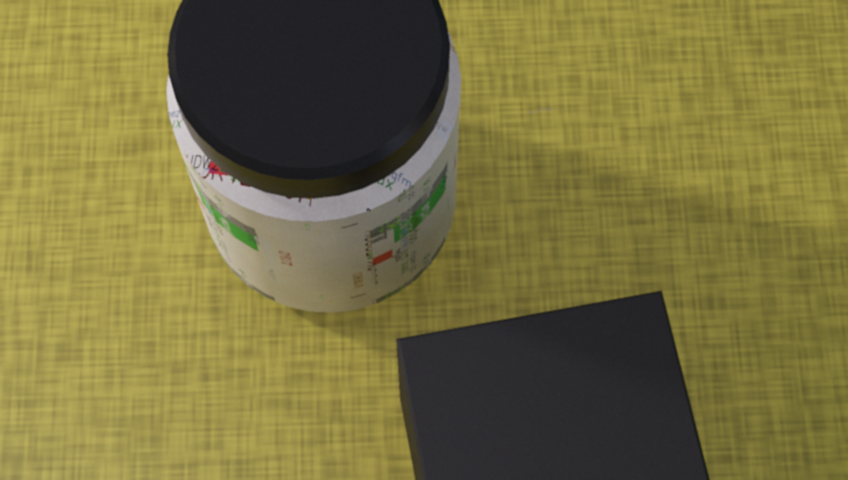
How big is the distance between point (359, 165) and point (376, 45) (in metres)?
0.029

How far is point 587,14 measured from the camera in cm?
47.0

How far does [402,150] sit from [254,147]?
33 millimetres

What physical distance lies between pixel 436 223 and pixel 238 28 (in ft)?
0.265

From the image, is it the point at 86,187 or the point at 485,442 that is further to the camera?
the point at 86,187

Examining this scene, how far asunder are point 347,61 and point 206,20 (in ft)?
0.110

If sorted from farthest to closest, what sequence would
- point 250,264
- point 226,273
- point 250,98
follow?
point 226,273
point 250,264
point 250,98

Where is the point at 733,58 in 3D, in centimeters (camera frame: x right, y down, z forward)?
(8.9, -5.2, 46.5)

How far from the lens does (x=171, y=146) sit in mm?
456

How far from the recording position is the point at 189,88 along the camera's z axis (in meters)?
0.358

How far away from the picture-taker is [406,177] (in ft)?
1.215

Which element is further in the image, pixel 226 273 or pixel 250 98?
pixel 226 273

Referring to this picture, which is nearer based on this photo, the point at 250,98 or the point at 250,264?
the point at 250,98

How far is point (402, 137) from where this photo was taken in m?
0.355

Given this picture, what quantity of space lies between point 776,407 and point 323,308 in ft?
0.404

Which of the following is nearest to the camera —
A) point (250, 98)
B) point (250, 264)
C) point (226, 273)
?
point (250, 98)

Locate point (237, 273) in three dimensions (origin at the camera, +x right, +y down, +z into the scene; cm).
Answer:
(-5.0, 0.9, 43.3)

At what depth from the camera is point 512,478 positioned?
36.5 centimetres

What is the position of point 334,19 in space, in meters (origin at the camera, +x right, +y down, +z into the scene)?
(-0.020, -0.050, 0.364)

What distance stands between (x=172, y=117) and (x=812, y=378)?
184 mm

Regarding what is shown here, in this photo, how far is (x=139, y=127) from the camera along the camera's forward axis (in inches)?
18.03

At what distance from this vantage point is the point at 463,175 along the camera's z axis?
453mm

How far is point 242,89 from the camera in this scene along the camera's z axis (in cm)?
35.8
